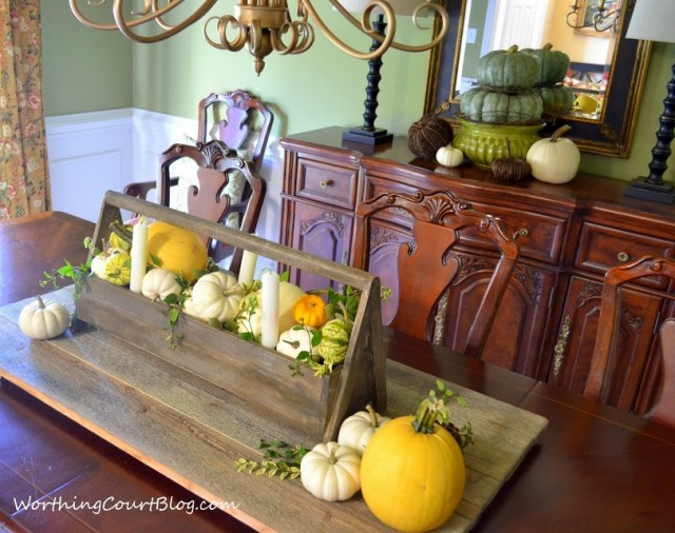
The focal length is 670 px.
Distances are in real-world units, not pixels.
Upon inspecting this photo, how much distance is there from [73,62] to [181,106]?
558 mm

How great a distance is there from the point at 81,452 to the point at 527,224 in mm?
1606

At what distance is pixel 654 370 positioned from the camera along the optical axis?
213cm

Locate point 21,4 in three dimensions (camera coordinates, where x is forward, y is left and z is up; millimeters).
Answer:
(2914, 1369, 1136)

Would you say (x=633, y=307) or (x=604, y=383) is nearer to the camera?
(x=604, y=383)

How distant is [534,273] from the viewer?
7.36ft

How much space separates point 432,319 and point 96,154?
102 inches

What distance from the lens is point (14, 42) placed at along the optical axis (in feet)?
9.59

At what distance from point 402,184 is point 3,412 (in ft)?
5.20

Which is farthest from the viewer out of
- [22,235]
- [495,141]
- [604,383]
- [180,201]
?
[180,201]

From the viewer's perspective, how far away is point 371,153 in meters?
2.49

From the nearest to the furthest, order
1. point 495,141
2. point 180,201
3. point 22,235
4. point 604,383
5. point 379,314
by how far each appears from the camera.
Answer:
point 379,314 < point 604,383 < point 22,235 < point 495,141 < point 180,201

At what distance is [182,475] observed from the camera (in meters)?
0.96

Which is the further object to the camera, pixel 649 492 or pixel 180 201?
pixel 180 201

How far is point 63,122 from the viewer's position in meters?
3.36

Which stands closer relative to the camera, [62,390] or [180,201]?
[62,390]

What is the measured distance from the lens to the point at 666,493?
1058mm

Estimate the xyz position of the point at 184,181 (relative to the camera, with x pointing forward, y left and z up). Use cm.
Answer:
(327, 75, 41)

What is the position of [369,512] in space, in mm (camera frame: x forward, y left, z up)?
(918, -44, -336)

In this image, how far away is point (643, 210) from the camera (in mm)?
2041

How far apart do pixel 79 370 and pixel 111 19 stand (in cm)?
273

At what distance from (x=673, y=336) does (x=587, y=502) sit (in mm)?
475

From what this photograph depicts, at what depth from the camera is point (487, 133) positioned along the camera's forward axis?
2334 mm
